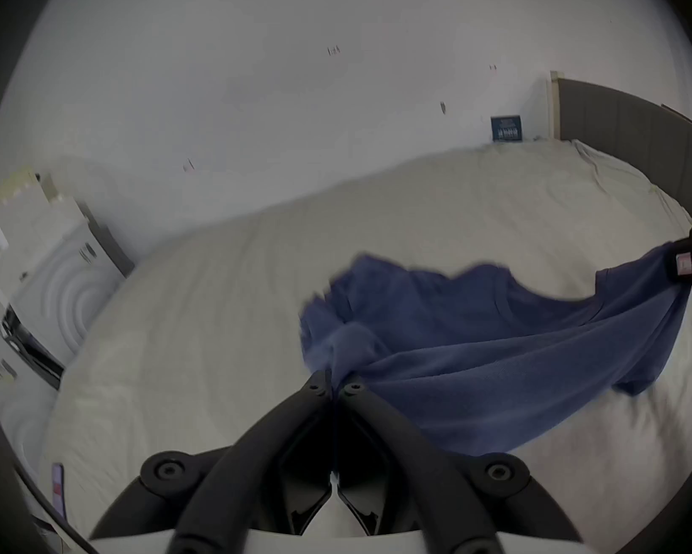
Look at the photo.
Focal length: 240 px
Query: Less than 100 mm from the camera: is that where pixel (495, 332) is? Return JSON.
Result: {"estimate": false}
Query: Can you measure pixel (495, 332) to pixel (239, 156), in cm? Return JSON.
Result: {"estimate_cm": 89}
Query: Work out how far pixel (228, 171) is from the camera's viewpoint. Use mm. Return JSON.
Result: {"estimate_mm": 755}
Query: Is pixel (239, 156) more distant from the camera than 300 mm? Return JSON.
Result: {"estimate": true}
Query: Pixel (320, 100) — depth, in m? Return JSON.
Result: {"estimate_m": 0.65}
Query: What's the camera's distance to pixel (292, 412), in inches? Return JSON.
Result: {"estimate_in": 3}
